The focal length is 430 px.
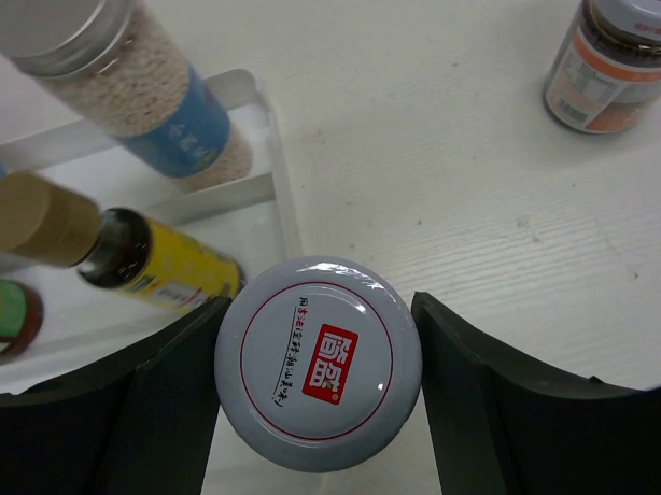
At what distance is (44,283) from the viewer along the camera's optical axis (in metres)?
0.310

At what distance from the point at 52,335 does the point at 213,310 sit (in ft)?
0.773

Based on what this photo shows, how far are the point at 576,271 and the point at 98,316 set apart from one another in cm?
30.9

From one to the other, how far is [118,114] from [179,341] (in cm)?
14.3

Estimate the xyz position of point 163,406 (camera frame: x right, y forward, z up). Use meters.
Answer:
(-0.035, 0.090, -0.034)

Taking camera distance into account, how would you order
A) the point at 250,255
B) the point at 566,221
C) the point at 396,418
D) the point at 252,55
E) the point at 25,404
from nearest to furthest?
the point at 25,404, the point at 396,418, the point at 566,221, the point at 250,255, the point at 252,55

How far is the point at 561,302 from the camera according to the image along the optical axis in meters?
0.238

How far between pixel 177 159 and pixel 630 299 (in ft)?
0.874

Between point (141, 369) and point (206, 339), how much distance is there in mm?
34

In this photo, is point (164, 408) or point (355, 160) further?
point (355, 160)

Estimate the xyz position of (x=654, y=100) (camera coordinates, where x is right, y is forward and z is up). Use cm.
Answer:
(17.5, 22.4, 7.9)

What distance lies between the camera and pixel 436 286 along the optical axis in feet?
0.835

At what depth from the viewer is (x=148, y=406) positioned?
82 millimetres

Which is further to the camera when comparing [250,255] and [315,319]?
[250,255]

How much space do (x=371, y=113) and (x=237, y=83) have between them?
0.095 meters

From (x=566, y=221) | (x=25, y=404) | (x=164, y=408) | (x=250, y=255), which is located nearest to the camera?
(x=25, y=404)

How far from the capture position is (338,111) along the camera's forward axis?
30.0 centimetres

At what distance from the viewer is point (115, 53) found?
0.172 meters

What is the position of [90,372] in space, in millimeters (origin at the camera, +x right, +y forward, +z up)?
(-48, 84, -25)

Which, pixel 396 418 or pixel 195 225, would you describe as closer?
pixel 396 418

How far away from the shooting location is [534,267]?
24.6 centimetres

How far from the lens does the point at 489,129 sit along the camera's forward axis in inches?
10.79

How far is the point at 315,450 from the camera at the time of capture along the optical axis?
0.113 metres
